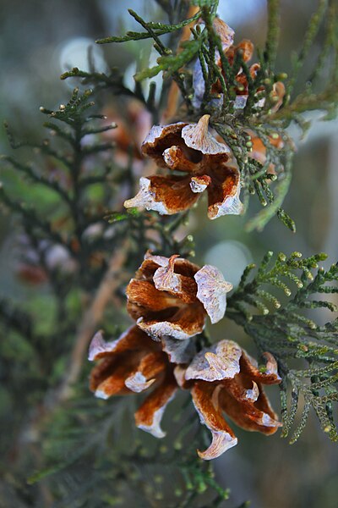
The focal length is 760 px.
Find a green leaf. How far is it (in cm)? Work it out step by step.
Position in the image: (147, 35)
Edges: (96, 43), (199, 16)
Span in pixels = sqrt((199 - 96)^2 + (43 - 16)^2) = 106 px
Actual span ≈ 2.1 cm
Distance from the camera = focal length * actual span / span in pixels = 760 * 2.1 / 106 = 15.1 cm
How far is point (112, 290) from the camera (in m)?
0.22
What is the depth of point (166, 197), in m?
0.16
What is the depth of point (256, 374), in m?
0.16
